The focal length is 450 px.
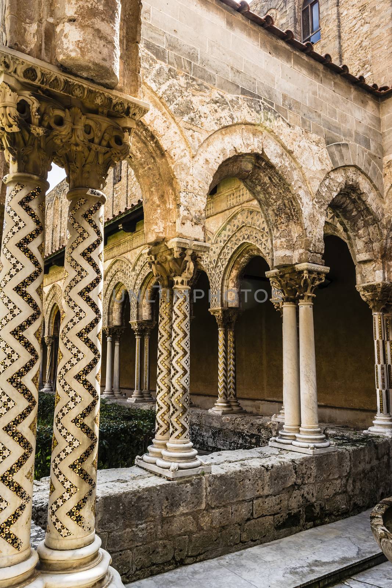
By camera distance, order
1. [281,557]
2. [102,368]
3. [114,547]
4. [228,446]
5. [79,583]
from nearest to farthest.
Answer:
[79,583] < [114,547] < [281,557] < [228,446] < [102,368]

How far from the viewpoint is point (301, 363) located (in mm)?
5582

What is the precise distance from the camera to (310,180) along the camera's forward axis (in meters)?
5.76

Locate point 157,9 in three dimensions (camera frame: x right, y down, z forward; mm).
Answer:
(-383, -2846, 4465)

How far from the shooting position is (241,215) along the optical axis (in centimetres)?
959

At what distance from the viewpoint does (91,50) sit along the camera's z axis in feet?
6.82

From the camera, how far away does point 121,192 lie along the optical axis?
13398mm

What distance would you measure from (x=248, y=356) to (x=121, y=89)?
11.3m

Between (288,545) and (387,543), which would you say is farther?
(288,545)

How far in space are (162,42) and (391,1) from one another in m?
6.40

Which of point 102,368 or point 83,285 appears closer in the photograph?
point 83,285

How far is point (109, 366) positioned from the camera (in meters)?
13.6

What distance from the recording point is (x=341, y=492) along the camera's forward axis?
5164 millimetres

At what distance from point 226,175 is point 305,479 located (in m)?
3.59

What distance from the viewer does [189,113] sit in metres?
4.56

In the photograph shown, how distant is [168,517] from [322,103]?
5.45 m

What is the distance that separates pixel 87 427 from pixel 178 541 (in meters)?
2.13

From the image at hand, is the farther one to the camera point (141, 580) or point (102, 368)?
point (102, 368)

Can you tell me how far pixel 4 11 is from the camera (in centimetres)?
213

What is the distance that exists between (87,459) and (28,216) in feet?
4.05

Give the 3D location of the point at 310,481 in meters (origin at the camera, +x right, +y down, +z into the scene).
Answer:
(1.26, 2.06, 4.89)

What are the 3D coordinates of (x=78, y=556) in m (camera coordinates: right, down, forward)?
(-0.54, 1.21, 2.05)

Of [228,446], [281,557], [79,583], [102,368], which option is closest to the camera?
[79,583]
